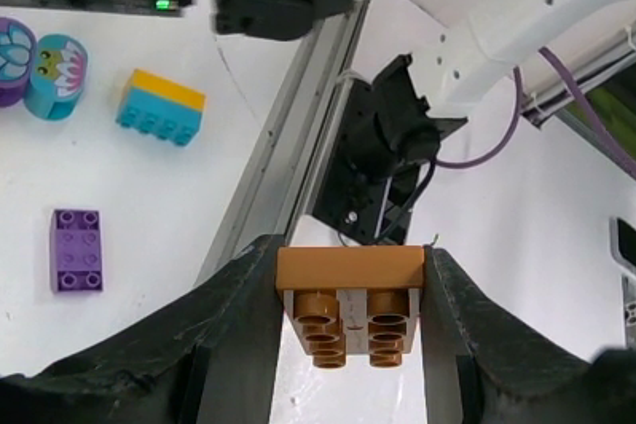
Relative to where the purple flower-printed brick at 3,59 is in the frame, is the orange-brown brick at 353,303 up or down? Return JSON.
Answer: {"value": "down"}
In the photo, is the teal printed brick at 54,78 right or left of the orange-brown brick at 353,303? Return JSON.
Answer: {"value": "left"}
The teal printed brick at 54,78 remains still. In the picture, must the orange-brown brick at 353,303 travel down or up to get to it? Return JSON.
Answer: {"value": "up"}
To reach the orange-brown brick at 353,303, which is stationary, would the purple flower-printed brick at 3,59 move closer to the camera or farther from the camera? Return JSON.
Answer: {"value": "closer"}
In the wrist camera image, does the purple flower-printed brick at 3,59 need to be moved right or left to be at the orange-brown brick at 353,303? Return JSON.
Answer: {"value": "right"}
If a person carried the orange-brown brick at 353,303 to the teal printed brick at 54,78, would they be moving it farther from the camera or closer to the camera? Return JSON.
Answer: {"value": "farther"}
